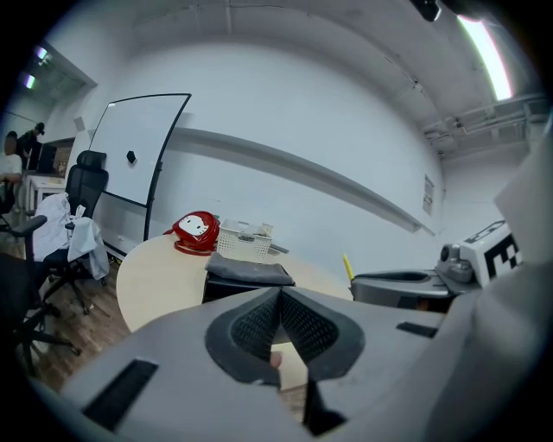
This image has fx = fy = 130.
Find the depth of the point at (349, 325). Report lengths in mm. Around 46 mm.
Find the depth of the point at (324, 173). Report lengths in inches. Around 41.5 in.
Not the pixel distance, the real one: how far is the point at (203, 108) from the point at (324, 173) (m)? Around 1.152 m.
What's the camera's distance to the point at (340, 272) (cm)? Around 122.7 cm.
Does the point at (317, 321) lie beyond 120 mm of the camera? No.
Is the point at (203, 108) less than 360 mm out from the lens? No.
